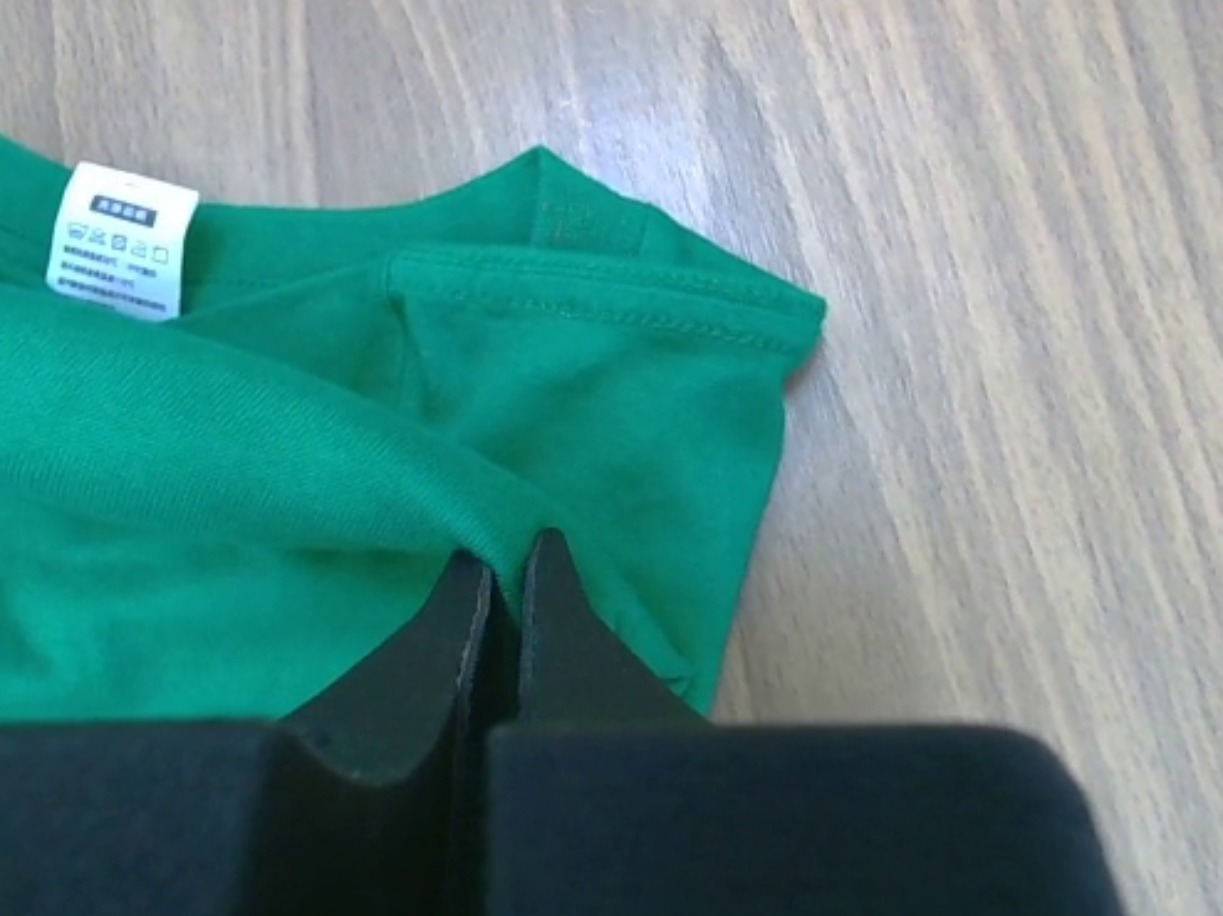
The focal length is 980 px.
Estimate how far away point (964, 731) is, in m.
0.03
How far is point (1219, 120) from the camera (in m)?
0.18
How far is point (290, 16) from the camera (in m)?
0.21
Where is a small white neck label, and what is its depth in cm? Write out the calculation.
Pixel: (122, 221)
Endpoints: (54, 225), (181, 257)
Size in the image = sqrt((181 - 54)^2 + (257 - 225)^2) = 131 px
Physical size ≈ 2.7 cm
Distance from the camera = focal length * physical size / size in the image = 980 * 2.7 / 131 = 20.2 cm
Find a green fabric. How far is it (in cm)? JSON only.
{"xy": [95, 540], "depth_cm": 18.7}
